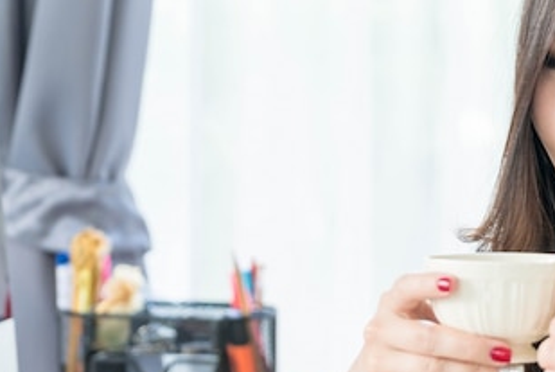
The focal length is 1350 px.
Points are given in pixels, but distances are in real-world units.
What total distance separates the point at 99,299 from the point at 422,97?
0.81 metres

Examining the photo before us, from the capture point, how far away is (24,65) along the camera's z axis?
241 centimetres

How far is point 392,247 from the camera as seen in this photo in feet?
8.16

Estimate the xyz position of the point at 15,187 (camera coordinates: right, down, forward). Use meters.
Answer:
(-0.45, 0.00, 2.34)

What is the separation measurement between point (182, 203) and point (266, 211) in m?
0.17

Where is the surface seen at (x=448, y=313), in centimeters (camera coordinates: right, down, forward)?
(12, 9, 97)

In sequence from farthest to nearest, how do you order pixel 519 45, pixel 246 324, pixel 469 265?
pixel 246 324, pixel 519 45, pixel 469 265

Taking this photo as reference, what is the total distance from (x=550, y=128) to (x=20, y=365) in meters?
1.42

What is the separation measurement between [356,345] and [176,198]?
17.2 inches

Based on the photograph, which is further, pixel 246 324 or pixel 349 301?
pixel 349 301

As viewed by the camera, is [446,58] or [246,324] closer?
[246,324]

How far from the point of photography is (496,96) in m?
2.42

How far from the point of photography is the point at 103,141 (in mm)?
2355

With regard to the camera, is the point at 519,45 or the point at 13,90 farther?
the point at 13,90

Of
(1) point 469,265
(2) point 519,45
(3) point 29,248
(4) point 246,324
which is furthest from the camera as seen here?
(3) point 29,248

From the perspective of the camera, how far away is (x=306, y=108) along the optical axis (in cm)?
250

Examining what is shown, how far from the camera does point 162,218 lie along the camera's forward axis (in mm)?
2571

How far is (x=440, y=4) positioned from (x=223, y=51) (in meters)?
0.41

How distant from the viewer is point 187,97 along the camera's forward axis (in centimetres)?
254

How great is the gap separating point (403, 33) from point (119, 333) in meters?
0.88

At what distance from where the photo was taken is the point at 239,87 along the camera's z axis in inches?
99.2

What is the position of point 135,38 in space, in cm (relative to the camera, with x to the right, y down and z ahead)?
(-25, -26, 237)

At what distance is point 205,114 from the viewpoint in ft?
8.29
